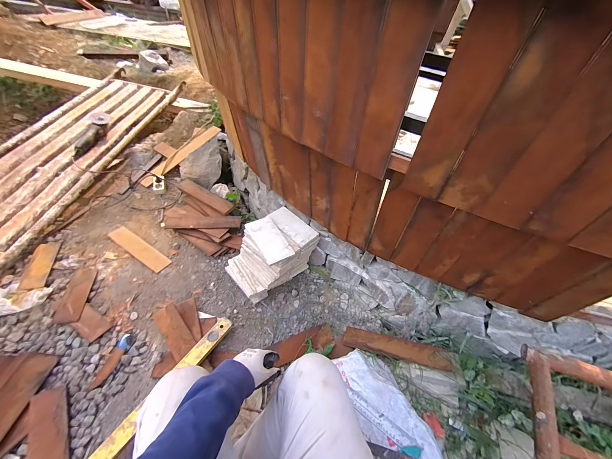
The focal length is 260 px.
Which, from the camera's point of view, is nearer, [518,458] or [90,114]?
[518,458]

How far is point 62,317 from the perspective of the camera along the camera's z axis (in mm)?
962

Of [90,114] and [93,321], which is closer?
[93,321]

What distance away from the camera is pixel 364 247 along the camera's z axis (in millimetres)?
870

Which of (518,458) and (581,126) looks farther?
(518,458)

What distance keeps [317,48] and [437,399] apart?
1047 millimetres

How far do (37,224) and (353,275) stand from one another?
4.684ft

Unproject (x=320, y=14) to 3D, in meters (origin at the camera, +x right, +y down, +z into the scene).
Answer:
(0.026, -0.394, 0.478)

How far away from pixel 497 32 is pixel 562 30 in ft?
0.230

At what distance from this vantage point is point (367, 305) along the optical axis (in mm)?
1070

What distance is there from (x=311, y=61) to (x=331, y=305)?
850mm

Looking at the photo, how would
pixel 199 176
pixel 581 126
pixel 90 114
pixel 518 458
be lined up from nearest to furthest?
pixel 581 126 < pixel 518 458 < pixel 199 176 < pixel 90 114

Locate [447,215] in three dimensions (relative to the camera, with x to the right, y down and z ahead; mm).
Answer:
(336, -34, 620)

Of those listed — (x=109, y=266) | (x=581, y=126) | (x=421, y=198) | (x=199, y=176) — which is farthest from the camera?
(x=199, y=176)

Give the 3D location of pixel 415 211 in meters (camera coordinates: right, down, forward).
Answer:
(0.277, -0.045, 0.659)

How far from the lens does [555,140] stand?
0.399 m

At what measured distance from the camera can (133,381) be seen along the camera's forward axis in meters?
0.860

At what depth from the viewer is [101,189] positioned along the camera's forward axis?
4.909 feet

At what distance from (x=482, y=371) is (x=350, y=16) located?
1048 mm

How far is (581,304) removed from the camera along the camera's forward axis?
0.651 m

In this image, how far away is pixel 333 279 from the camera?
1118 mm

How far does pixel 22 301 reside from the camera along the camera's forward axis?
0.986 meters

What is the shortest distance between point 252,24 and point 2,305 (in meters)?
1.307
